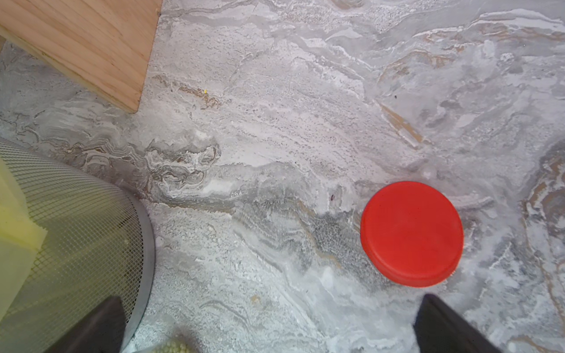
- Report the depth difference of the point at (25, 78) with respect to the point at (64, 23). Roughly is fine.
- 201 mm
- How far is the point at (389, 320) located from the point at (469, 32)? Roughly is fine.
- 245 mm
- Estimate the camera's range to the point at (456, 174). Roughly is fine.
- 251 mm
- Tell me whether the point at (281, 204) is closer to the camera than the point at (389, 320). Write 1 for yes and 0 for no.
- 0
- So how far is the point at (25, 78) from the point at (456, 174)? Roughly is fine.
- 651 mm
